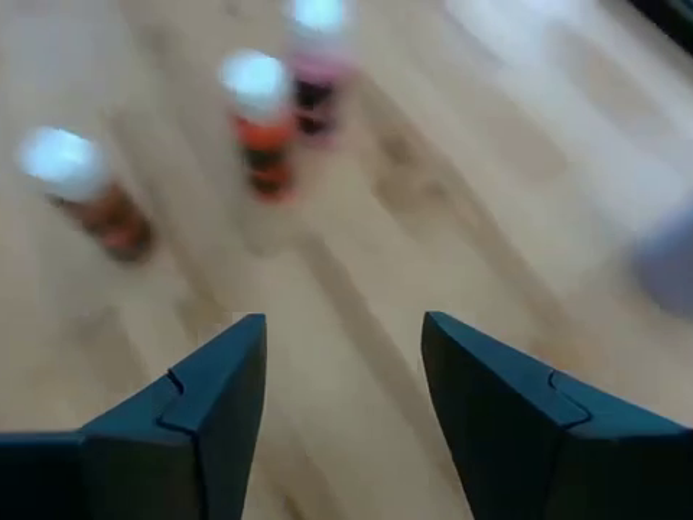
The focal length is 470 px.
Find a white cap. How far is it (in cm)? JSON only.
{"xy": [61, 159], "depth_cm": 20.6}
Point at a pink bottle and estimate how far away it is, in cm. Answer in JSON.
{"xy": [318, 93], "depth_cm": 27.4}
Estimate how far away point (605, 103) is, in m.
0.335
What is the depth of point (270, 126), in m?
0.241
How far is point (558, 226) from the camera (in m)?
0.301
